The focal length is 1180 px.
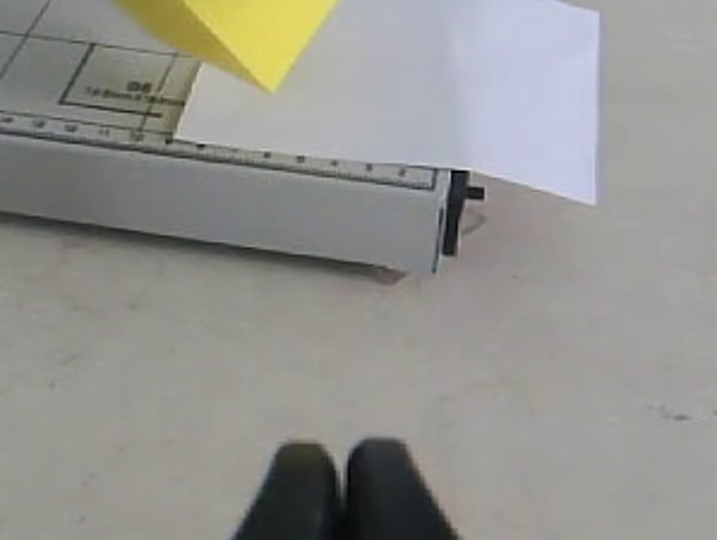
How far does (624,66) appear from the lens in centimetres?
45.2

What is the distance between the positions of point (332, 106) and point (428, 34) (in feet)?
0.165

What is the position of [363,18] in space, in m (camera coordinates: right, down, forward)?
(0.002, -0.085, 0.397)

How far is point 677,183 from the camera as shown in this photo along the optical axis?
0.405 meters

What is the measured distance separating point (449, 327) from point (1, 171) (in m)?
0.144

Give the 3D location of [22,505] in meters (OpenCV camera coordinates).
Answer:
(-0.086, 0.060, 0.308)

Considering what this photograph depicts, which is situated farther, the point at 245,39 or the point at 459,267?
the point at 459,267

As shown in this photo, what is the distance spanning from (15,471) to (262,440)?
0.065m

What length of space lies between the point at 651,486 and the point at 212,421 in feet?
0.390

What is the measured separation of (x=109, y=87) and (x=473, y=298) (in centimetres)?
13.1

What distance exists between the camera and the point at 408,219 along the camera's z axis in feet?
1.134

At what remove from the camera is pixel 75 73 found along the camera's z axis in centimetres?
37.3

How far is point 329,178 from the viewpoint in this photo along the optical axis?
0.342 meters

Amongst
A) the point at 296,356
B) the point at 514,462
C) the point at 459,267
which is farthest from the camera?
the point at 459,267

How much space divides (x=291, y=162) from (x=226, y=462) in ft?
0.290

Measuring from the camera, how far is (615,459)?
325 millimetres

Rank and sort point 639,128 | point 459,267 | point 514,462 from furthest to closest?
point 639,128
point 459,267
point 514,462

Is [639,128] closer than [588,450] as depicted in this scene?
No

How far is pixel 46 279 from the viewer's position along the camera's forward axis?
14.25 inches

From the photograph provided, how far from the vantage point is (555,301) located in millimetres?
364

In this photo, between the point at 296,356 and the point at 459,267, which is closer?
the point at 296,356

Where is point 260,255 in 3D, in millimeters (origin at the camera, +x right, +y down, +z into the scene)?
(-31, -5, 372)

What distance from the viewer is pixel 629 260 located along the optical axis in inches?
14.87
